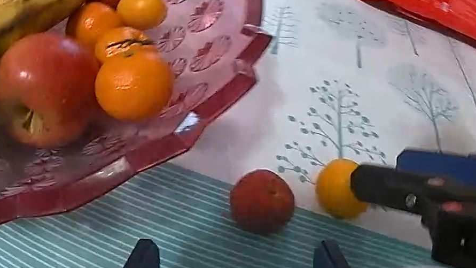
In standard image pixel coordinates, would the check x(the red apple) > x(the small orange at pixel 336,188) pass?
[1] no
[2] yes
[1]
Someone facing the camera is told to glance toward the red apple. With 12 o'clock straight ahead, should they glance nearer 9 o'clock or 3 o'clock?
[1] 9 o'clock
[2] 3 o'clock
[2]
Suppose the small red fruit at pixel 262,201 gets packed so it sits right over the small orange at pixel 336,188. In the photo, does the small red fruit at pixel 262,201 move left or right?
[1] left
[2] right
[2]
